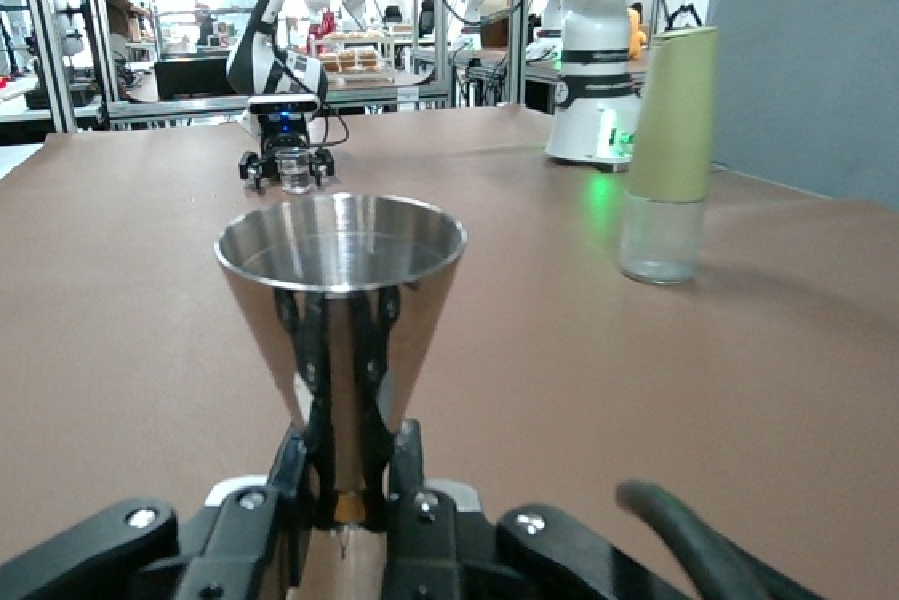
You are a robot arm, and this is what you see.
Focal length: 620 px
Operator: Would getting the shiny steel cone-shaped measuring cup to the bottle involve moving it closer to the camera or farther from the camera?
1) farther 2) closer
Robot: 1
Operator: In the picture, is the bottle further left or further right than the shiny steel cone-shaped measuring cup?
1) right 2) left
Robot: 1
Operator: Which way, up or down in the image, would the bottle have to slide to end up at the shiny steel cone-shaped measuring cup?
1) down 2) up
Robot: 1
